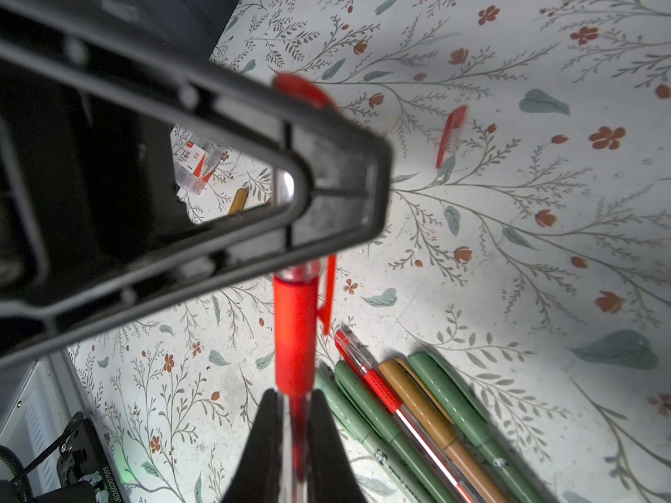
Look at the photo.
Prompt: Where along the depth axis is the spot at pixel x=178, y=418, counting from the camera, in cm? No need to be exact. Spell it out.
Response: Twenty-eight centimetres.

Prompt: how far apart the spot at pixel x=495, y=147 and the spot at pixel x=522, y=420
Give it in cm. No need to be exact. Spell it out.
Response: Seventeen centimetres.

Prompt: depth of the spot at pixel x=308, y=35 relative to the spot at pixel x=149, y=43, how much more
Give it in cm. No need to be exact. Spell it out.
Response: Thirty-two centimetres.

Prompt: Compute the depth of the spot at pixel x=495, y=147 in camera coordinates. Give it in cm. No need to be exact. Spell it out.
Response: Twenty-three centimetres.

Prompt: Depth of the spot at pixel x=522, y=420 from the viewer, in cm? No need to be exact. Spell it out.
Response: Nineteen centimetres.

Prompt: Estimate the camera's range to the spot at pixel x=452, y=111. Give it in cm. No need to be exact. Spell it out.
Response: Twenty-five centimetres.

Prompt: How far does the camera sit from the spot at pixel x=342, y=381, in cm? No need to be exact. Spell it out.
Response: Twenty-two centimetres.

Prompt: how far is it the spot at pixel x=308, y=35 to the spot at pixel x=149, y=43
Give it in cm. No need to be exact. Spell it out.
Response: Thirty-nine centimetres.

